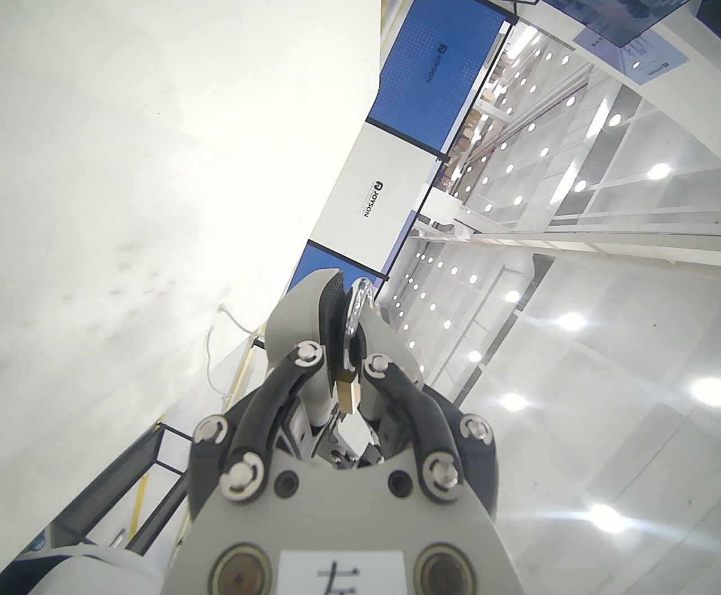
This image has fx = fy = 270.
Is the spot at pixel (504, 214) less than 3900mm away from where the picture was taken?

no

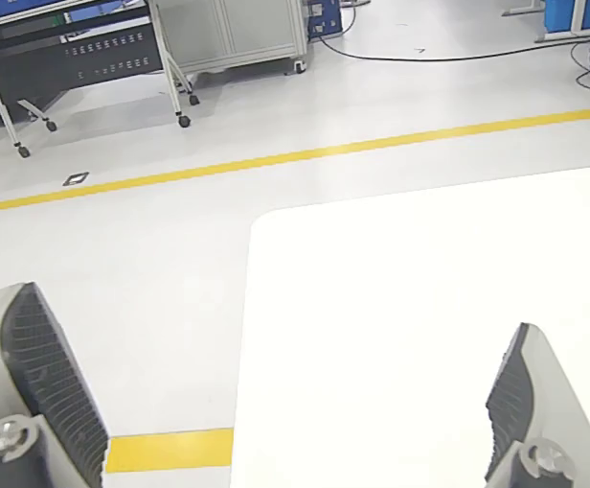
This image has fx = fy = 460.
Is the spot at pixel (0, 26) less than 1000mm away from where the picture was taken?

no

